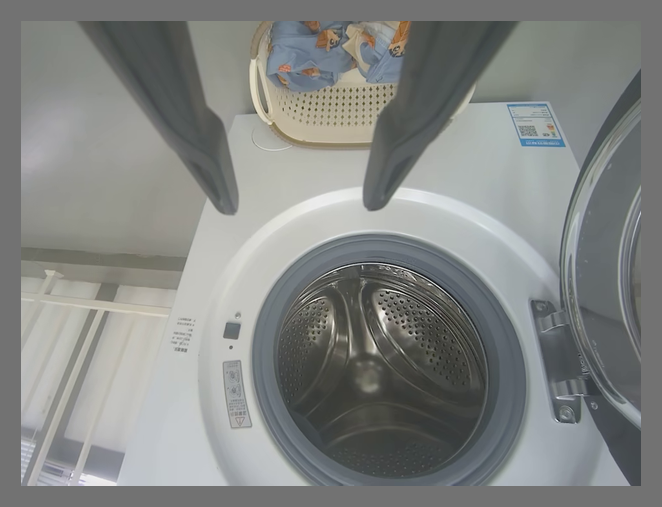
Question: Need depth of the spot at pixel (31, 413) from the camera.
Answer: about 125 centimetres

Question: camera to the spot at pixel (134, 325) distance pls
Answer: about 144 centimetres

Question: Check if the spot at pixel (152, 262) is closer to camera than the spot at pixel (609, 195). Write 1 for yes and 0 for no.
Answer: 0

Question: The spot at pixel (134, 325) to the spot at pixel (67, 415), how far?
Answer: about 47 centimetres

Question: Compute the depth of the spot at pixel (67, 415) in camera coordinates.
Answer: about 126 centimetres

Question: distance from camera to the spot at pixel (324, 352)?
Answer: about 78 centimetres

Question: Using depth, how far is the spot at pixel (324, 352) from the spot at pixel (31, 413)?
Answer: about 149 centimetres

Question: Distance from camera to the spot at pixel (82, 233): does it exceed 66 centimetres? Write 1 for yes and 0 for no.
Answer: 1

